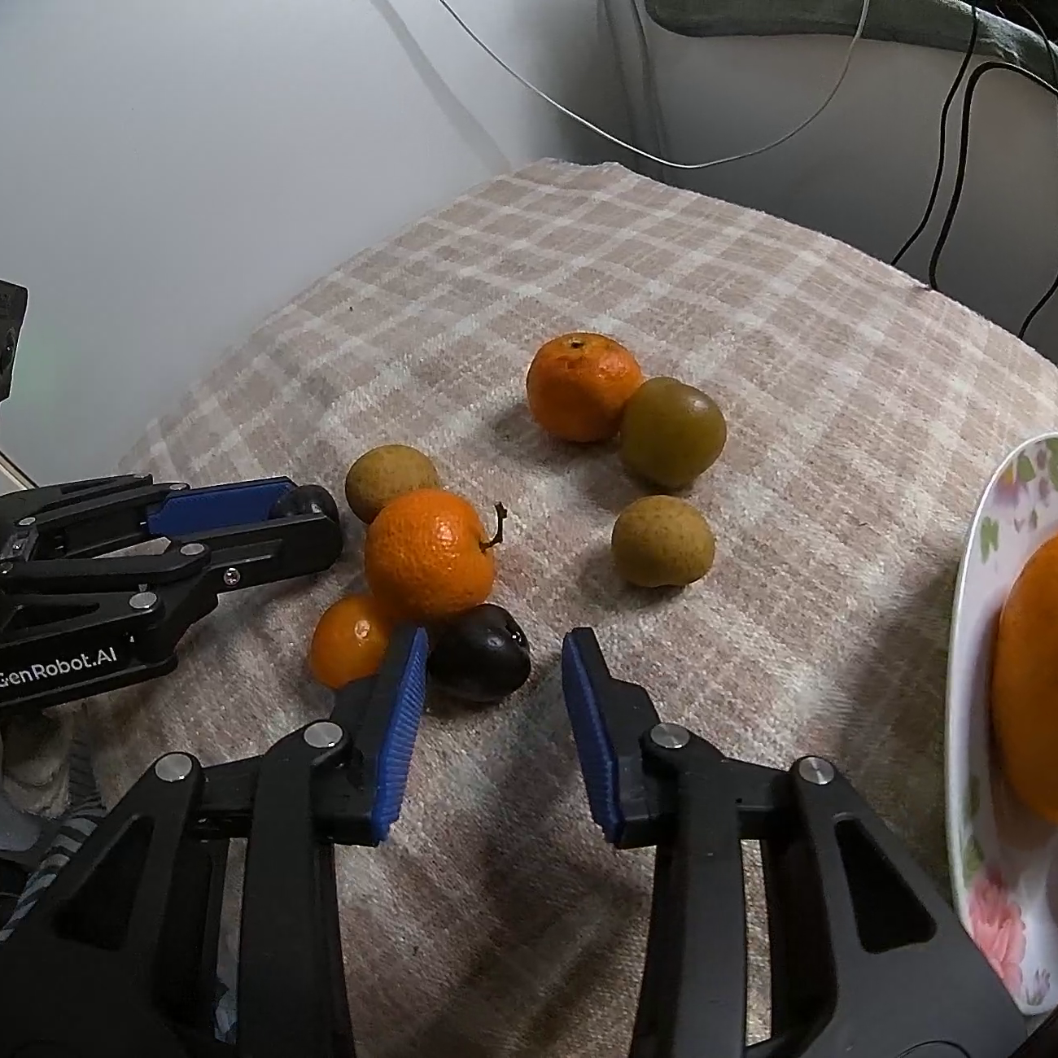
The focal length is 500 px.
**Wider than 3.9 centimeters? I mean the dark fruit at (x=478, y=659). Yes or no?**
No

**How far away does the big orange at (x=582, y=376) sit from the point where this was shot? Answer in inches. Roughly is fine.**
6 inches

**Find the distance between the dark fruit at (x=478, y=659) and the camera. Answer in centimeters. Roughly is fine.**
11 centimeters

